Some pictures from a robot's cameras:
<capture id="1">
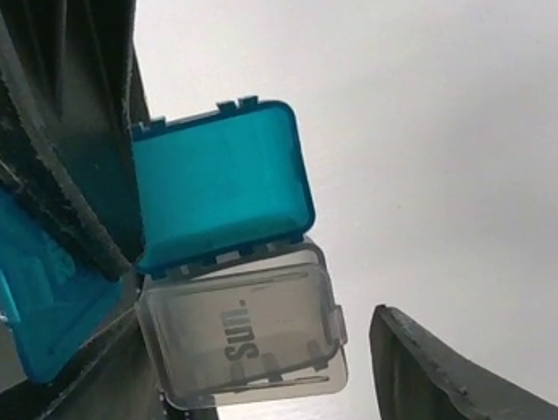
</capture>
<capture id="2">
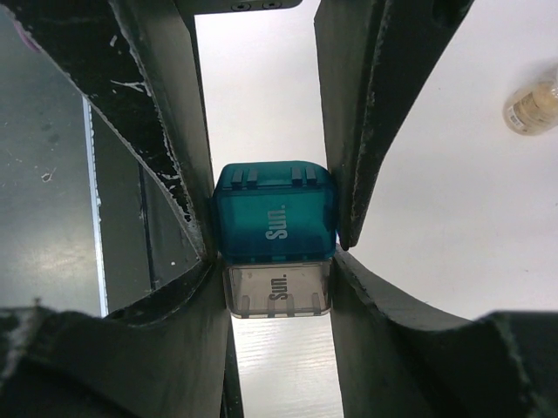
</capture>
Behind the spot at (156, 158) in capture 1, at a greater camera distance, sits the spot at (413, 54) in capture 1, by 22.9 centimeters.
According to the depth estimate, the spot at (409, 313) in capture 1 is 33.5 centimeters from the camera.
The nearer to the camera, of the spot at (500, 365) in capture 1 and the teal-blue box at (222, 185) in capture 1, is the teal-blue box at (222, 185) in capture 1.
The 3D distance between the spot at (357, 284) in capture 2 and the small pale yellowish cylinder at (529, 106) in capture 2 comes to 32.8 centimeters.
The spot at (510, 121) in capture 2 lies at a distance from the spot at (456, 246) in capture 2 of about 14.2 centimeters.
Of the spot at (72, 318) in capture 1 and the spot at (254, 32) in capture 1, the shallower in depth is the spot at (72, 318) in capture 1.
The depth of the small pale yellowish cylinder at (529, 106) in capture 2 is 31.7 centimeters.
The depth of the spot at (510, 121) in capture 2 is 35.1 centimeters.
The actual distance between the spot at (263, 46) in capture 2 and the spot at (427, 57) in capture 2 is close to 37.9 centimeters.
